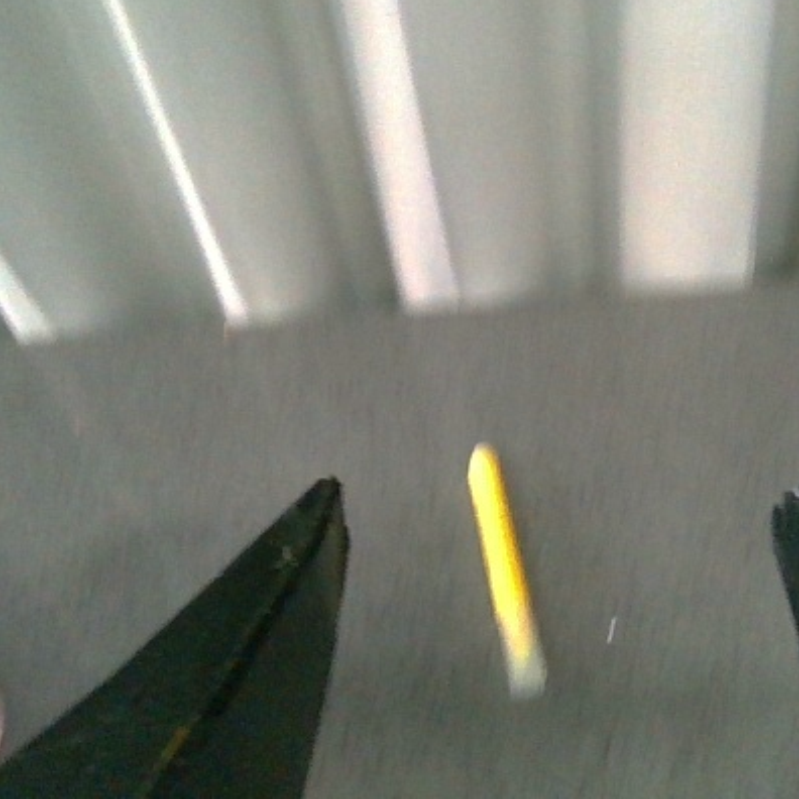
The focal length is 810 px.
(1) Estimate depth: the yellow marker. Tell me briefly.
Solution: Roughly 392 millimeters from the viewpoint.
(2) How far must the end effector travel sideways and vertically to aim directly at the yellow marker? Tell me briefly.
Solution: It needs 0 millimeters left and 229 millimeters down.
